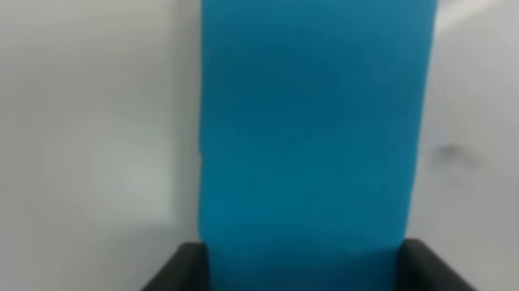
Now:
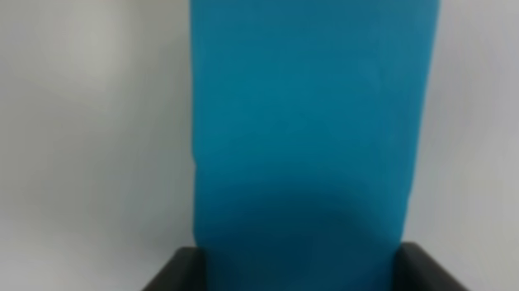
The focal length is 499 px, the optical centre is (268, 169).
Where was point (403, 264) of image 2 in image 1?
on the gripper
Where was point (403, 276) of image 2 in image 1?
on the gripper
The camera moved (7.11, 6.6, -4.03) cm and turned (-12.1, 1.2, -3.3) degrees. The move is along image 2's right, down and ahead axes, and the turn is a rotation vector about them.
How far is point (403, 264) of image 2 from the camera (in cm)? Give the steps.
In image 1: it moves with the camera, so can't triangulate
Depth: about 11.1 cm
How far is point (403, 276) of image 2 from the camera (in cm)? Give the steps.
In image 1: it moves with the camera, so can't triangulate
Depth: about 11.1 cm
